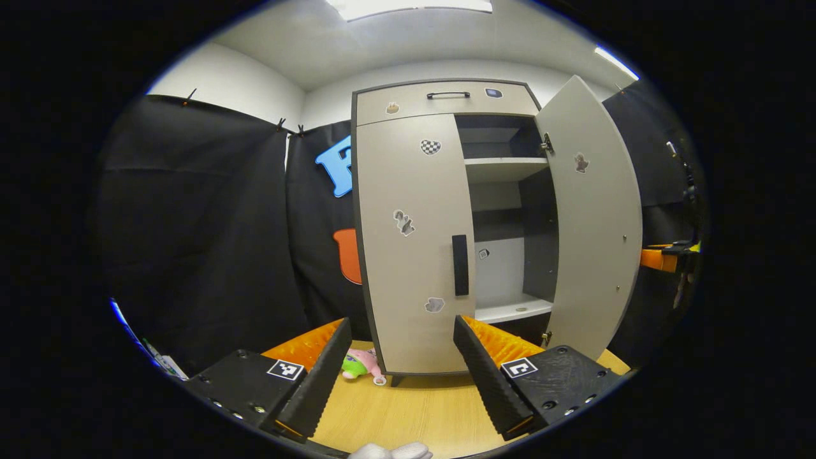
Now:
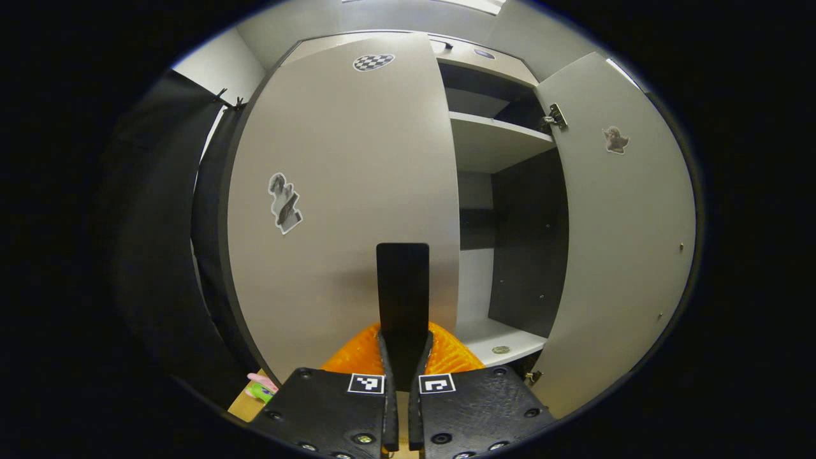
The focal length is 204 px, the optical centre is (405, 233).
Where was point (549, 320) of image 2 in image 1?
[553, 289]
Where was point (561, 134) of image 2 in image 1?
[551, 157]
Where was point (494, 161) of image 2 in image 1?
[514, 176]
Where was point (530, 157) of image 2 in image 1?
[538, 171]
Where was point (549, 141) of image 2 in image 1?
[544, 163]
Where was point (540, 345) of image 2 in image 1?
[548, 308]
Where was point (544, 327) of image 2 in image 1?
[551, 295]
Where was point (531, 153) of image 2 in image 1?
[536, 169]
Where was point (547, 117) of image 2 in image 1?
[542, 144]
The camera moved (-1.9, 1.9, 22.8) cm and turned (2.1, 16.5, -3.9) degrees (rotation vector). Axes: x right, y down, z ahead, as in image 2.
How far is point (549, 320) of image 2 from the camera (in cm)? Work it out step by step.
Same point in image 1: (553, 289)
Lens distortion: too large to triangulate
Depth ~ 28.1 cm
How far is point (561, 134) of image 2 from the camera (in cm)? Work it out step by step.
Same point in image 1: (551, 157)
Lens distortion: too large to triangulate
Depth ~ 22.3 cm
